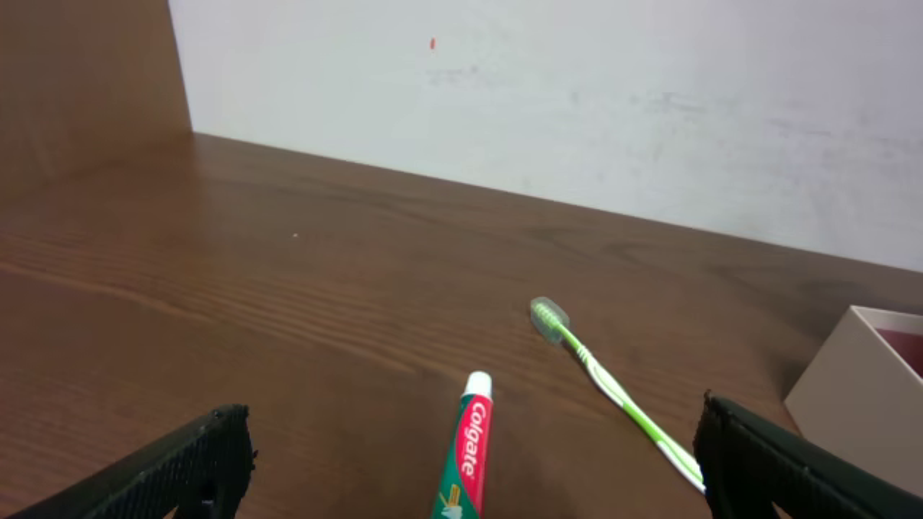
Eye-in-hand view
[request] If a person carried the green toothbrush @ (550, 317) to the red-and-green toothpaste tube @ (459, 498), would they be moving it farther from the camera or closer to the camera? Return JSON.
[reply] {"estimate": "closer"}
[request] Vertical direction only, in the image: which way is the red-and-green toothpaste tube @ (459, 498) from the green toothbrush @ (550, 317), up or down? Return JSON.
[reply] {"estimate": "down"}
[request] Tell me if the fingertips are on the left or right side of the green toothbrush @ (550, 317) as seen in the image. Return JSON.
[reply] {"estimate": "left"}
